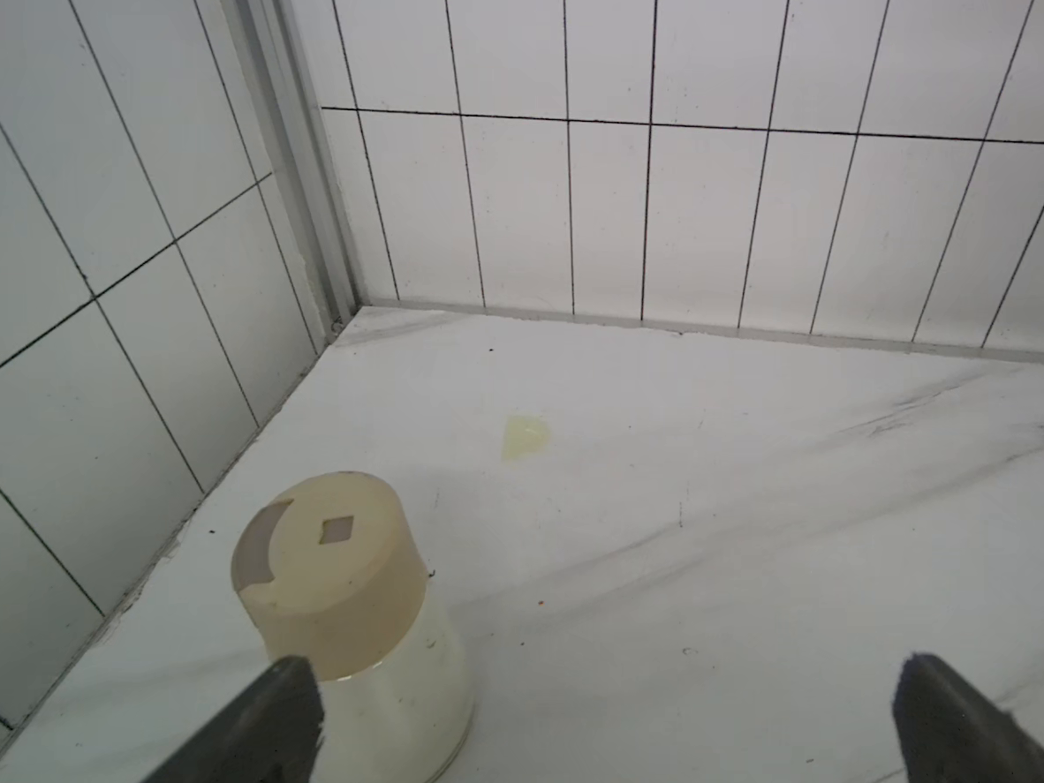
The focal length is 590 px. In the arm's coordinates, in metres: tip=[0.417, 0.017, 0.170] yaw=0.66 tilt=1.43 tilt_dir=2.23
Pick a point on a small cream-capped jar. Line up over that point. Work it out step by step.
Small cream-capped jar: at (359, 611)
Spot straight below the gripper: below the picture
Gap right in the picture ~ -0.064 m
Gap up in the picture ~ 0.048 m
Picture right, in the arm's axes = (cos(yaw), sin(yaw)) = (cos(0.66), sin(0.66)) = (0.790, 0.613)
Picture up, in the arm's axes = (-sin(yaw), cos(yaw)) = (-0.613, 0.790)
Move = gap right * picture right + gap up * picture up = -0.064 * (0.790, 0.613) + 0.048 * (-0.613, 0.790) = (-0.080, -0.001) m
Target = tip + move = (0.417, 0.017) + (-0.080, -0.001) = (0.337, 0.016) m
Distance to move = sqrt((-0.080)**2 + (-0.001)**2) = 0.080 m
Lined up before the move (within 0.02 m)? 0.080 >= 0.02, so no
